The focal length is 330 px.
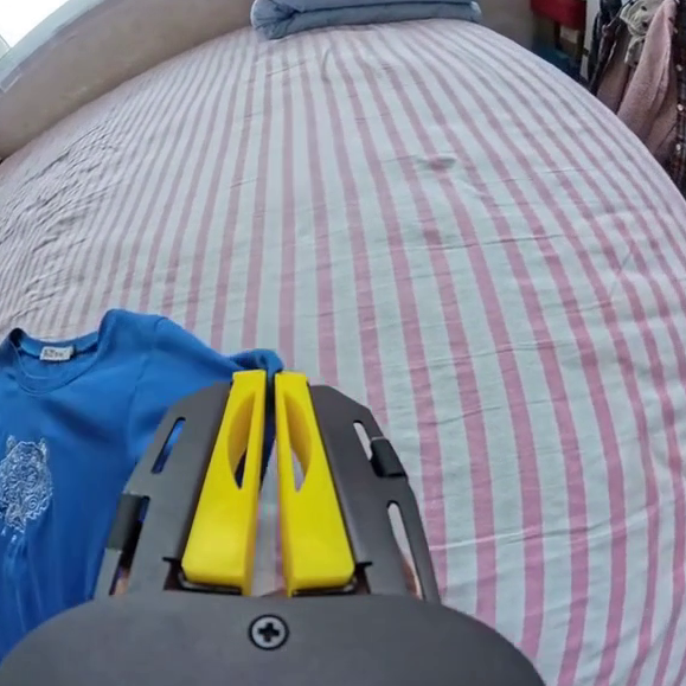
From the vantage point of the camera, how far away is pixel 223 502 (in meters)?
0.064

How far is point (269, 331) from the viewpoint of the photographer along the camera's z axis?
27.7cm

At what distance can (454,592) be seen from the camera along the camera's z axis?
17.0 cm

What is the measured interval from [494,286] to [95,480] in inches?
15.32

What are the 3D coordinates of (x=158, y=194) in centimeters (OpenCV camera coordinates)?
(-25.6, -22.3, 40.5)

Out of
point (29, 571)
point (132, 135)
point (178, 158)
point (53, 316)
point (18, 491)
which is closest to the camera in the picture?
point (29, 571)

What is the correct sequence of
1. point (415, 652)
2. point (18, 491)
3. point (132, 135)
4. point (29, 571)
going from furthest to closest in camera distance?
point (132, 135) → point (18, 491) → point (29, 571) → point (415, 652)

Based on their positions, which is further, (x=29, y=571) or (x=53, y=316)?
(x=53, y=316)

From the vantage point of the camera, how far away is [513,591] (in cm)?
16.5

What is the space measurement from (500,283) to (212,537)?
0.903 feet

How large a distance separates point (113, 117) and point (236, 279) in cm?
80.7

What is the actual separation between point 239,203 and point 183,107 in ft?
1.356

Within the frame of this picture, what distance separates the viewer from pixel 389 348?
0.254m

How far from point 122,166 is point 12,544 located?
629 mm

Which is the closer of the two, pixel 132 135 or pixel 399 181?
pixel 399 181

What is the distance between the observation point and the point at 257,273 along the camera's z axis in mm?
309

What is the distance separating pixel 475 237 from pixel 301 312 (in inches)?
6.74

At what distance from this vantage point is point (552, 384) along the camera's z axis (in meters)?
0.222

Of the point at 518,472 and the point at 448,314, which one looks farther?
the point at 448,314

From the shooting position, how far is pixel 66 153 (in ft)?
2.015

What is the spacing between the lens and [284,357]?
0.861 ft

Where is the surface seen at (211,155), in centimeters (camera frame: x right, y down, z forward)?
(-18.1, -28.4, 42.5)

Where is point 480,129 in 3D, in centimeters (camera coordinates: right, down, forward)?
(18.2, -26.3, 35.9)
